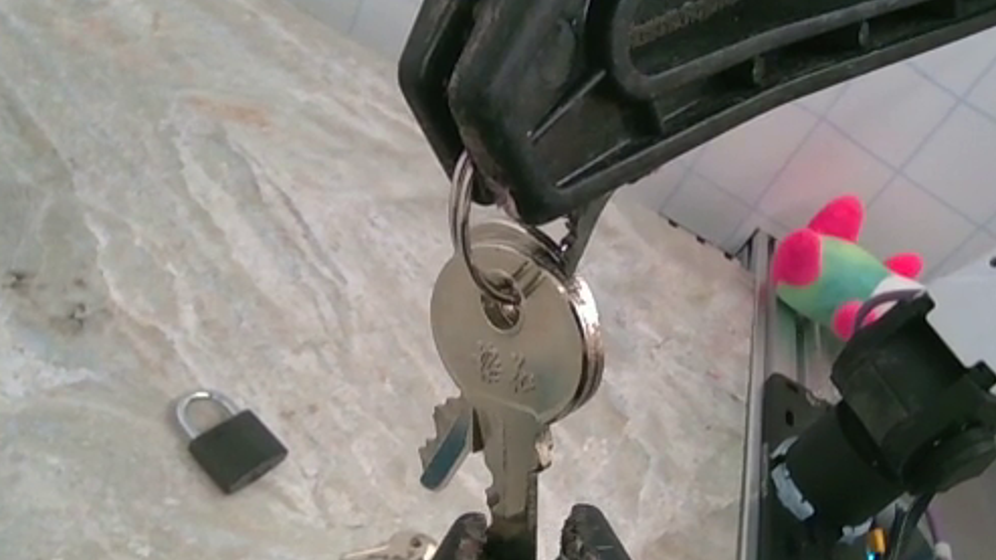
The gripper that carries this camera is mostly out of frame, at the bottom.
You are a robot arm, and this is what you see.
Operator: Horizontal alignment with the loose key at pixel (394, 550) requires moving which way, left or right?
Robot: The loose key at pixel (394, 550)? left.
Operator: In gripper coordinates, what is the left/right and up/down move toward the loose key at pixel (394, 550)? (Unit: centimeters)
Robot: To center the loose key at pixel (394, 550) on the tool axis, the gripper moves 5.7cm to the left and 19.6cm down.
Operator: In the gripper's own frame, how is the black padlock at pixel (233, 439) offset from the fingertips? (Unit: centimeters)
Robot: It's 12.7cm to the left, 14.8cm down and 20.6cm forward.
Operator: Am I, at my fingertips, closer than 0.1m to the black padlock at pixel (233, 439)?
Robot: no
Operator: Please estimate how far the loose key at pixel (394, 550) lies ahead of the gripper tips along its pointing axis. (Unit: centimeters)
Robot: 18.8cm from the fingertips.
